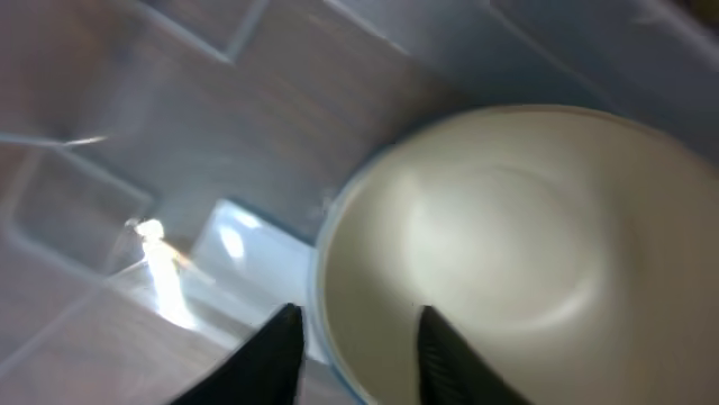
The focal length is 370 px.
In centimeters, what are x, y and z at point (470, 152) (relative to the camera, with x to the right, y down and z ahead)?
(6.5, -2.8, 20.9)

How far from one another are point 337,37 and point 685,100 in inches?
9.70

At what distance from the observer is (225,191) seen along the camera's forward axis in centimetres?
24.3

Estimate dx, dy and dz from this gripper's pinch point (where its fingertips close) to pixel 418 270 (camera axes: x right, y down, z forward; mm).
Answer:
(39, 9, 134)

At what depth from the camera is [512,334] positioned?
0.23 metres

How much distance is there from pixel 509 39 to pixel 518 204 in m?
0.11

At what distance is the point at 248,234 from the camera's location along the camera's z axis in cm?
24.8

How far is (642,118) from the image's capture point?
0.25 meters

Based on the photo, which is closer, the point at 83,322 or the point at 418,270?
the point at 418,270

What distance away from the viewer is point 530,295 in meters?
0.23

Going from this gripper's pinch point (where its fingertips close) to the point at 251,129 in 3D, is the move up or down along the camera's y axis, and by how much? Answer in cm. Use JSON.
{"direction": "up", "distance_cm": 8.1}

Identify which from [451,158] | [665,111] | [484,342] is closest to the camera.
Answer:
[451,158]

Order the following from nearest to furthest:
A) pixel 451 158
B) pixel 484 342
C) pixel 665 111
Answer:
1. pixel 451 158
2. pixel 484 342
3. pixel 665 111

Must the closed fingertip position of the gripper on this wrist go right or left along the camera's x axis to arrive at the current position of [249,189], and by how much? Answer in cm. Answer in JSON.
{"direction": "left", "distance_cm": 7.1}

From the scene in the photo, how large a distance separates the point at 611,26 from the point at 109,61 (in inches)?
12.87

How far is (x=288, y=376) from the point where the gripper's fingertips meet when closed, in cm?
1.9

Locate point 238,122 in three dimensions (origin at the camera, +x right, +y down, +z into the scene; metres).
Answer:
(-0.076, -0.051, 0.235)

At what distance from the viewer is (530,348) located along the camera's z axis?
22.9 centimetres

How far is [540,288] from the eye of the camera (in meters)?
0.23

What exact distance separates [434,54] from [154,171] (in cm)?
19.8

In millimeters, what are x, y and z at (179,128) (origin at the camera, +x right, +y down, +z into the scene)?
(-114, -47, 234)

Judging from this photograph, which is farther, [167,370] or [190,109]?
[167,370]

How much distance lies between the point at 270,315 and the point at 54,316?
0.15 meters

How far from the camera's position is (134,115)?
9.11 inches

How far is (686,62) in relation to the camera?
0.25 m

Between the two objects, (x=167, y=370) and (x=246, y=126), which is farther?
(x=167, y=370)

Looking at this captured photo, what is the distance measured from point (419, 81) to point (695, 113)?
0.20 m
